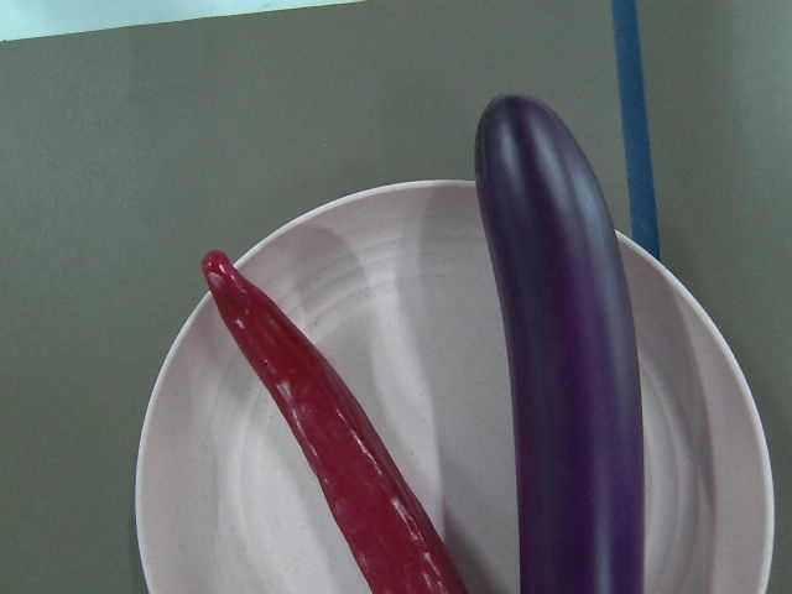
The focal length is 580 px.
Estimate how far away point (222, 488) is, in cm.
22.8
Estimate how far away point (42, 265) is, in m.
0.27
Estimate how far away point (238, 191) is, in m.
0.26
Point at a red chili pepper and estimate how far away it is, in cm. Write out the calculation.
Pixel: (350, 439)
Edges: (299, 443), (361, 409)
Apparent span = √((361 - 299)² + (443 - 409)²) = 71 px
True span ≈ 2.7 cm
Distance = focal length · true span / apparent span = 580 · 2.7 / 71 = 22.1 cm
